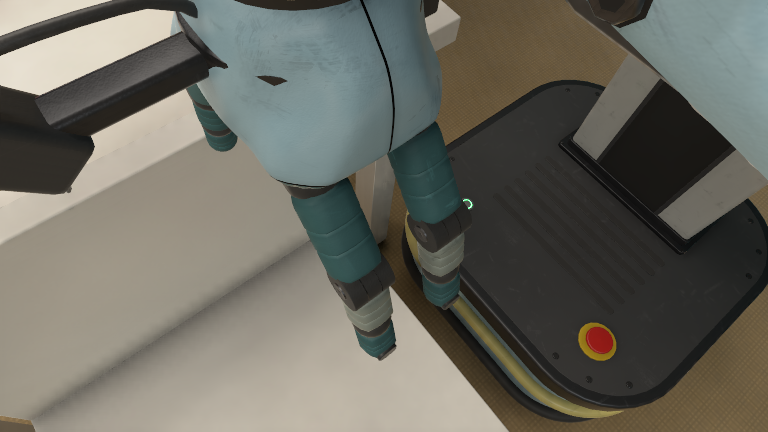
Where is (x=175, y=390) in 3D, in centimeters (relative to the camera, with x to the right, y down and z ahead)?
(-20.7, 17.4, 48.6)

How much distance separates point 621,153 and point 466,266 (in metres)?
0.27

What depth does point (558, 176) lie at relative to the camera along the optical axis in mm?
725

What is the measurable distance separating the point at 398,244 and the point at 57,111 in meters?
0.83

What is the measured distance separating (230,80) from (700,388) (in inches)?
38.54

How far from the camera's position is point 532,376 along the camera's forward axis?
0.66 m

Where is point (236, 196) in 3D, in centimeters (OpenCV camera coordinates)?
(-12.3, -1.6, 40.8)

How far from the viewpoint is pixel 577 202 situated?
705 millimetres

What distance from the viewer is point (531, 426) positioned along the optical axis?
2.601 feet

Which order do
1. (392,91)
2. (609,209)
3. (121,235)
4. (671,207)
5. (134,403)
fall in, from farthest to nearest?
(609,209) → (671,207) → (134,403) → (121,235) → (392,91)

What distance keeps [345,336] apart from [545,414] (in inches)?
14.63

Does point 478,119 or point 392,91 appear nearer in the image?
point 392,91

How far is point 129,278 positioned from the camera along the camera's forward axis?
1.301 feet

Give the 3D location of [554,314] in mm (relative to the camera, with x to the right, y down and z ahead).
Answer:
(218, 126, 626)

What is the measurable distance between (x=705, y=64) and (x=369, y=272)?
13.4 centimetres

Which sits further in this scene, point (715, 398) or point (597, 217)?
point (715, 398)

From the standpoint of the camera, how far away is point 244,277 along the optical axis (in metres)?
0.53

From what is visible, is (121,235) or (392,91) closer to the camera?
(392,91)

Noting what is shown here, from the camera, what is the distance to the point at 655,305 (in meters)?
0.64

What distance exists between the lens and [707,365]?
0.86 metres

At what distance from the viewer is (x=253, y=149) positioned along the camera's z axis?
0.14 metres

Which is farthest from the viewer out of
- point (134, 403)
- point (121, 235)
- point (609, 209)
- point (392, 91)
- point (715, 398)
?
point (715, 398)
